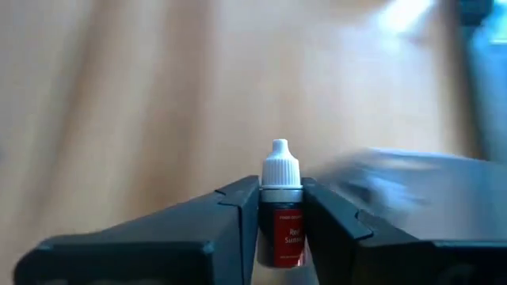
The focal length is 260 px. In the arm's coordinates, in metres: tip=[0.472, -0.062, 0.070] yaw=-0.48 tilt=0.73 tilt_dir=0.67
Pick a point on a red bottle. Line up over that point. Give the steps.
Red bottle: pixel (282, 229)
Going straight down, the gripper lands at: (237, 198)
Offset right in the image ≈ -0.008 m (measured parallel to the ground, though from here the point appears right of the landing spot)
Offset up in the image ≈ -0.018 m
Image right, in the arm's axes = (cos(yaw), sin(yaw)) = (cos(-0.48), sin(-0.48)) = (0.887, -0.462)
Image up, in the arm's axes = (-sin(yaw), cos(yaw)) = (0.462, 0.887)
Move = offset right * image right + offset up * image up = -0.008 * (0.887, -0.462) + (-0.018) * (0.462, 0.887) = (-0.015, -0.012) m
Goal = tip + move = (0.472, -0.062) + (-0.015, -0.012) = (0.457, -0.074) m
Distance to move = sqrt((-0.015)^2 + (-0.012)^2) = 0.019 m
Lined up before moving (within 0.02 m)? 0.019 < 0.02, so yes
